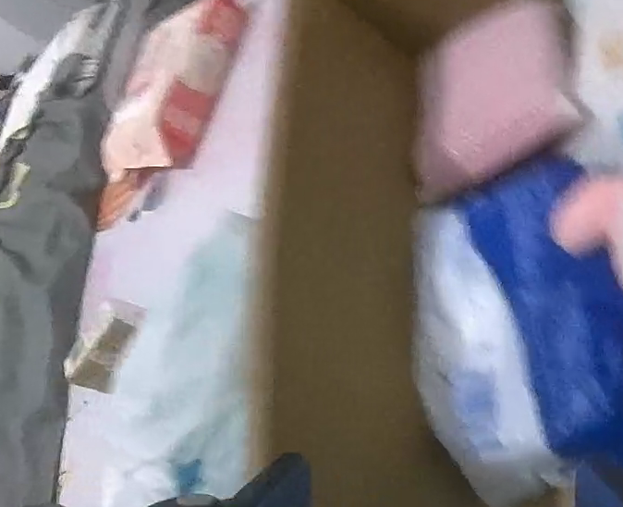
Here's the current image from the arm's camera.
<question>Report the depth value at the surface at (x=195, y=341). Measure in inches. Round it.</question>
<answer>12 in.</answer>
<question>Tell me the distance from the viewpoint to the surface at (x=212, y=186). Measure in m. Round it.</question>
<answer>0.58 m.</answer>
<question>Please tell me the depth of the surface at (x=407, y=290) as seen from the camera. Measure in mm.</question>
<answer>304 mm.</answer>
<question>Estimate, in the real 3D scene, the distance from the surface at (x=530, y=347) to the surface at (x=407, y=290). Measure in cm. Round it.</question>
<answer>7 cm.</answer>
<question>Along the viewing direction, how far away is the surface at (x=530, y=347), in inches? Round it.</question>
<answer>10 in.</answer>
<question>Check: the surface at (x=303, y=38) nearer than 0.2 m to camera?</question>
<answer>No.</answer>
